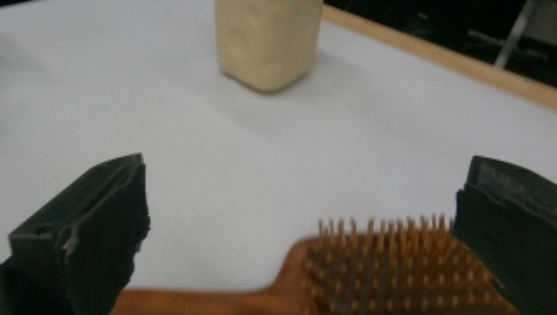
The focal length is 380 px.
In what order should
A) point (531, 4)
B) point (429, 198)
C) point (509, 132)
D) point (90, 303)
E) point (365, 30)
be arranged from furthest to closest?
1. point (531, 4)
2. point (365, 30)
3. point (509, 132)
4. point (429, 198)
5. point (90, 303)

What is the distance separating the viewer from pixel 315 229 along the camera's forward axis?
0.26m

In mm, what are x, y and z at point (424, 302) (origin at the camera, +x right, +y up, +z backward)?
(72, -71, -188)

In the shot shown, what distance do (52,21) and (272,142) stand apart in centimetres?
35.3

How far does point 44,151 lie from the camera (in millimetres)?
289

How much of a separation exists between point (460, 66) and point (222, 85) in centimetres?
31.5

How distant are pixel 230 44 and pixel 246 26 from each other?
31 millimetres

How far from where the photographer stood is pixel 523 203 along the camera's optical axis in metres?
0.07

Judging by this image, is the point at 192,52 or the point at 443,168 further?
the point at 192,52

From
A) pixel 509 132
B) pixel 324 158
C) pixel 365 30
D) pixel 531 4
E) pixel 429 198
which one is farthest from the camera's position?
pixel 531 4

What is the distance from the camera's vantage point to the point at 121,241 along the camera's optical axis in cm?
7.8

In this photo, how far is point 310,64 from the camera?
0.39 meters

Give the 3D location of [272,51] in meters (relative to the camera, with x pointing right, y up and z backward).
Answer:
(-0.006, 0.096, -0.337)

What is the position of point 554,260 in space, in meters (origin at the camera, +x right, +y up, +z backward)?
(0.048, -0.018, -0.067)

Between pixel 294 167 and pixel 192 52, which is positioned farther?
pixel 192 52

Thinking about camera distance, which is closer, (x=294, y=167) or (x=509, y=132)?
(x=294, y=167)

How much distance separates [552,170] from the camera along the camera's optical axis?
321mm

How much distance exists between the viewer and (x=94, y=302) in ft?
0.22

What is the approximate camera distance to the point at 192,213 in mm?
257

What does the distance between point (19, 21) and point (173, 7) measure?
0.19 meters

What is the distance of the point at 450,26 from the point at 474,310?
185.2 cm

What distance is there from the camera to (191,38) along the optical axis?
45.4 centimetres

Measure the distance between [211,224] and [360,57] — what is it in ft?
0.95
